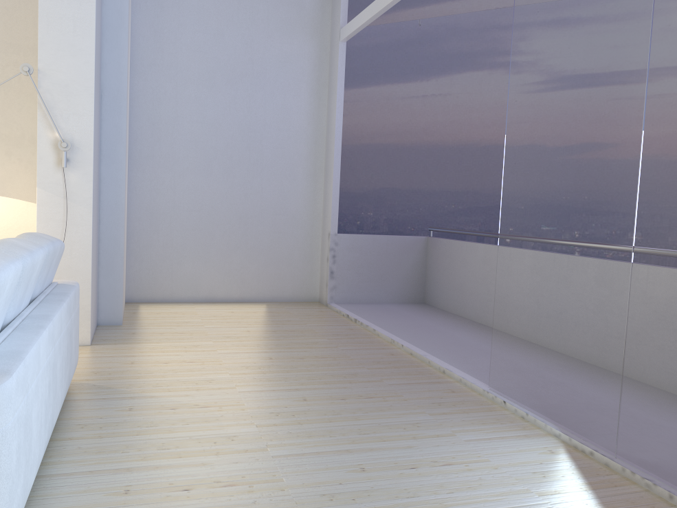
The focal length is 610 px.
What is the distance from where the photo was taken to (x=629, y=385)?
8.30 feet

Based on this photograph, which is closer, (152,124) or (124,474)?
(124,474)

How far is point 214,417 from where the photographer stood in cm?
296

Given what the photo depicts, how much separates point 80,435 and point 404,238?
4512 mm

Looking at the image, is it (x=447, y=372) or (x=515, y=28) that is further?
(x=447, y=372)

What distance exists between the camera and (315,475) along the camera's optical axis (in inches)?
93.4

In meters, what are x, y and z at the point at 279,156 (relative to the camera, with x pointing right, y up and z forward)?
(-0.63, 1.04, 6.49)

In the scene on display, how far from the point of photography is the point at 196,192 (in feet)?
20.5

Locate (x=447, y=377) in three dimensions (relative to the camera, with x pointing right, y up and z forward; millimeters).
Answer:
(694, -786, 3892)

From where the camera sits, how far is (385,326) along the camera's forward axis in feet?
17.4

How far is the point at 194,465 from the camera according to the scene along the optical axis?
2.41 metres

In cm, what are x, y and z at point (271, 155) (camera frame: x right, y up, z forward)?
(-71, 105, 646)

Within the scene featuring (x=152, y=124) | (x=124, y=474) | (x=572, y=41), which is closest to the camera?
(x=124, y=474)

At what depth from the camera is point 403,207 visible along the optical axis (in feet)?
31.7

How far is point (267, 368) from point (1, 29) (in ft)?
10.6

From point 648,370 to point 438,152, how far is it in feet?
23.6

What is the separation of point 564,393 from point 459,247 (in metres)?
3.26

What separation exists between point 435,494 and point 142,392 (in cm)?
177

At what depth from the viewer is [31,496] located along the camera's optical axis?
2099 millimetres

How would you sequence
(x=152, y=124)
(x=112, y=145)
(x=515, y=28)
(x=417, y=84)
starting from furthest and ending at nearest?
(x=417, y=84), (x=152, y=124), (x=112, y=145), (x=515, y=28)

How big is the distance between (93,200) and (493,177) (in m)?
6.13

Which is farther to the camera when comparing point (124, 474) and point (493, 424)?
point (493, 424)

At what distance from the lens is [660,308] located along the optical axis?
2386 mm
